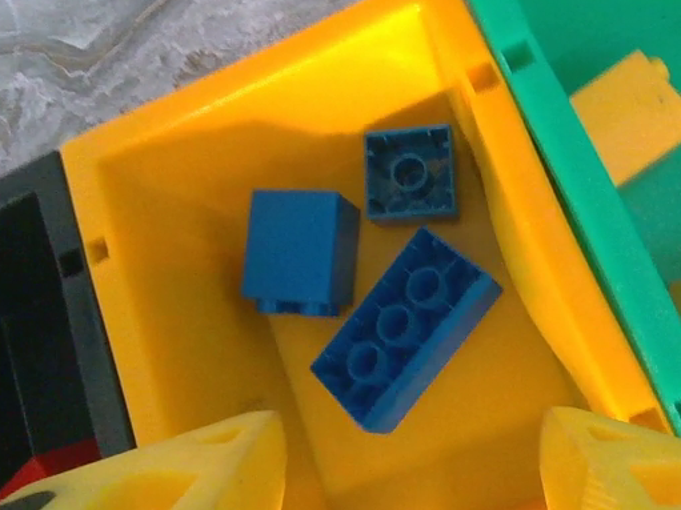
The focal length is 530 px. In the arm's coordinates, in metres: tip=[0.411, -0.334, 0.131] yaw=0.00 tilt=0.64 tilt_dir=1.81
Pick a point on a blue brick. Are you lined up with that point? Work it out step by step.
Blue brick: at (429, 300)
Going straight down, the gripper lands at: (458, 384)
Offset right in the picture ~ -0.004 m
Offset up in the picture ~ 0.029 m
Picture right, in the arm's axes = (cos(yaw), sin(yaw)) = (cos(0.00), sin(0.00)) = (1.000, 0.000)
Picture up, in the arm's axes = (-sin(yaw), cos(yaw)) = (0.000, 1.000)
Move = offset right * picture right + offset up * picture up = -0.004 * (1.000, 0.000) + 0.029 * (0.000, 1.000) = (-0.004, 0.029) m
Target = tip + move = (0.411, -0.334) + (-0.004, 0.029) = (0.407, -0.305) m
Distance to move = sqrt((-0.004)**2 + 0.029**2) = 0.029 m
Lined up (within 0.02 m)? 0.029 >= 0.02, so no
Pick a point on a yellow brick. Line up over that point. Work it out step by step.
Yellow brick: at (633, 117)
Going straight down, the gripper lands at: (458, 384)
Offset right in the picture ~ 0.059 m
Offset up in the picture ~ 0.085 m
Picture right, in the arm's axes = (cos(yaw), sin(yaw)) = (cos(0.00), sin(0.00)) = (1.000, 0.000)
Picture up, in the arm's axes = (-sin(yaw), cos(yaw)) = (0.000, 1.000)
Move = offset right * picture right + offset up * picture up = 0.059 * (1.000, 0.000) + 0.085 * (0.000, 1.000) = (0.059, 0.085) m
Target = tip + move = (0.411, -0.334) + (0.059, 0.085) = (0.470, -0.249) m
Distance to move = sqrt(0.059**2 + 0.085**2) = 0.103 m
Lined up to begin with (within 0.02 m)? 0.103 >= 0.02, so no
